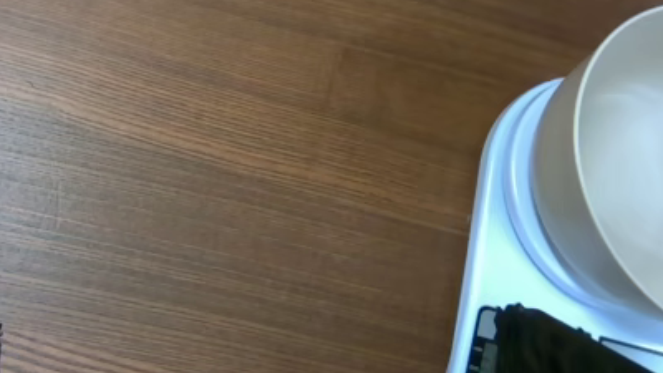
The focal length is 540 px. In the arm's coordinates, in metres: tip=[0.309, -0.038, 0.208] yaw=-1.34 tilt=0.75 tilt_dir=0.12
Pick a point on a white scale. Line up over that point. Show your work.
White scale: pixel (514, 271)
Spot straight below the gripper: (217, 311)
Gap right in the picture ≈ 0.169 m
Gap up in the picture ≈ 0.023 m
Picture right, in the arm's axes = (cos(yaw), sin(yaw)) = (cos(-1.34), sin(-1.34)) = (0.229, -0.973)
Picture up, in the arm's axes = (-sin(yaw), cos(yaw)) = (0.973, 0.229)
Move = gap right × picture right + gap up × picture up = 0.169 × (0.229, -0.973) + 0.023 × (0.973, 0.229) = (0.061, -0.159) m
New position = tip + move = (0.309, -0.038) + (0.061, -0.159) = (0.370, -0.197) m
Distance to move = √(0.061² + (-0.159)²) = 0.170 m
Already lined up (within 0.02 m)? 0.170 ≥ 0.02, so no
